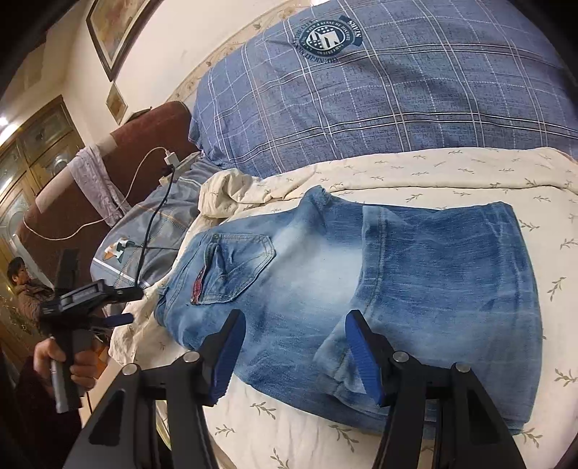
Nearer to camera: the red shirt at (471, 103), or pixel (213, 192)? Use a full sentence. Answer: I don't see the red shirt anywhere in the frame.
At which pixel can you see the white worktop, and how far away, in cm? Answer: I don't see any white worktop in this image.
Tell me how far into the scene pixel (281, 408) sits, measured from the camera. (Unit: cm) Tell me briefly. Answer: Its depth is about 14.5 centimeters.
